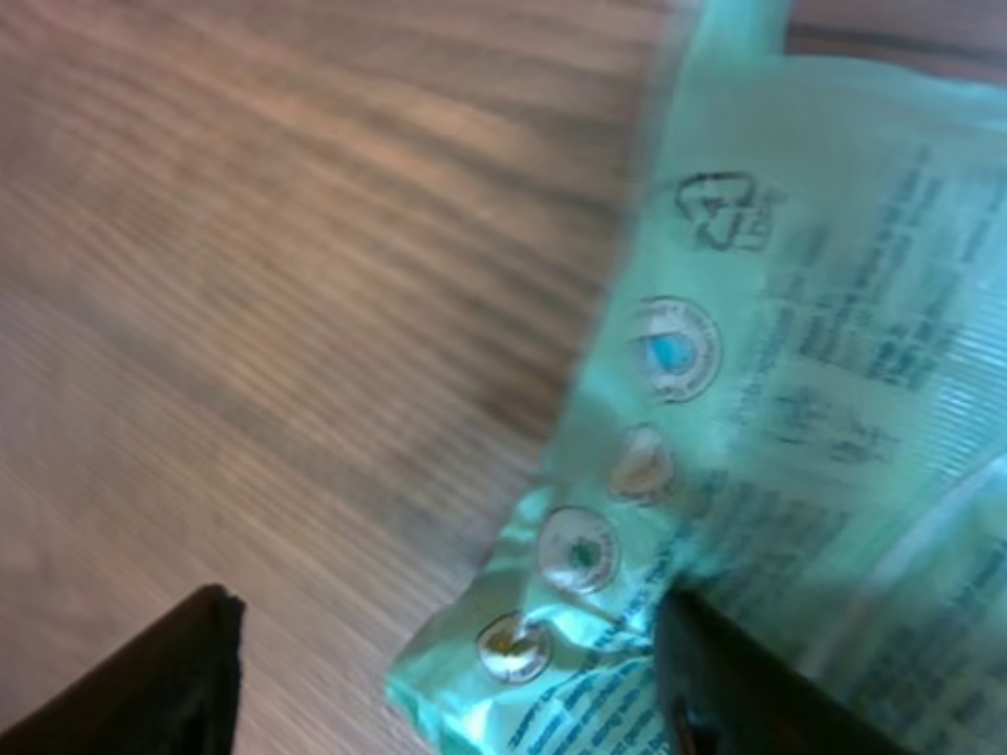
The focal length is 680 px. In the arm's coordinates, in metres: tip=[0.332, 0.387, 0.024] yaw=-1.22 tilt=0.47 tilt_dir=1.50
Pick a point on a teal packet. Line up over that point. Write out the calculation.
Teal packet: at (846, 447)
Spot straight below the gripper: (538, 531)
Error right in the image ~ 0.045 m
Error up in the image ~ 0.029 m
Image right, in the arm's axes = (cos(yaw), sin(yaw)) = (cos(-1.22), sin(-1.22)) = (0.344, -0.939)
Image up, in the arm's axes = (-sin(yaw), cos(yaw)) = (0.939, 0.344)
Move = error right * image right + error up * image up = 0.045 * (0.344, -0.939) + 0.029 * (0.939, 0.344) = (0.043, -0.032) m
Goal = tip + move = (0.332, 0.387) + (0.043, -0.032) = (0.375, 0.355) m
Distance to move = sqrt(0.043**2 + (-0.032)**2) = 0.054 m
Lined up to begin with (within 0.02 m)? 0.054 >= 0.02, so no
